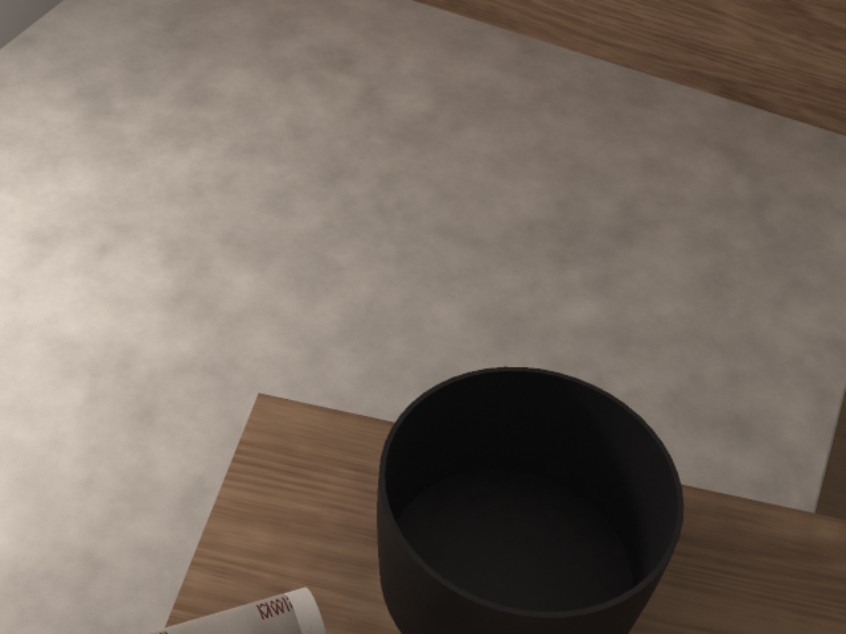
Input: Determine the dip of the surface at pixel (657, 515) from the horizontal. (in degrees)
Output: roughly 87°
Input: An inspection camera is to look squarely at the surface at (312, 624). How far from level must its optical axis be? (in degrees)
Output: roughly 75°
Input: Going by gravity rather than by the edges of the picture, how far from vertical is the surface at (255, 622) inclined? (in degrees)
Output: roughly 83°
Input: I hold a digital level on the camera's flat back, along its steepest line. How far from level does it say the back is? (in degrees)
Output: roughly 44°
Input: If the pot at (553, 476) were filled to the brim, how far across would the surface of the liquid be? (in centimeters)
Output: roughly 19.4 centimetres
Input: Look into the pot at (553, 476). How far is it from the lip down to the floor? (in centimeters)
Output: roughly 10.7 centimetres
